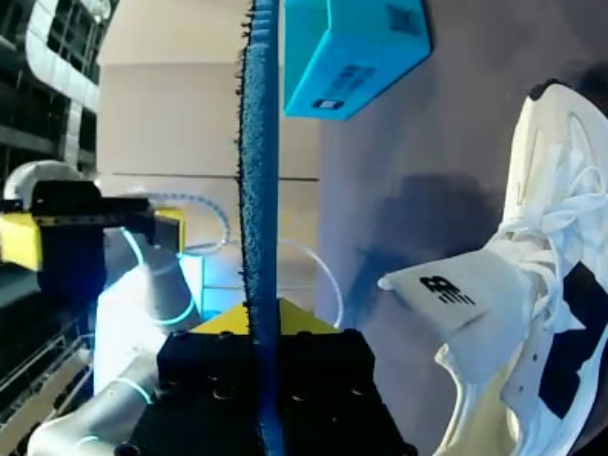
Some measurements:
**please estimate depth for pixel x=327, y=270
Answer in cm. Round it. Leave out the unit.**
84

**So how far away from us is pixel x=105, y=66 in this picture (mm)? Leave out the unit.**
1453

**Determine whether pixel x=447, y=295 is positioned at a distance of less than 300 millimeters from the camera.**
Yes.

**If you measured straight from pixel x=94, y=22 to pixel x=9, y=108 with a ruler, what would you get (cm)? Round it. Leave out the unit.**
267

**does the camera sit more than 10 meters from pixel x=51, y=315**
No.

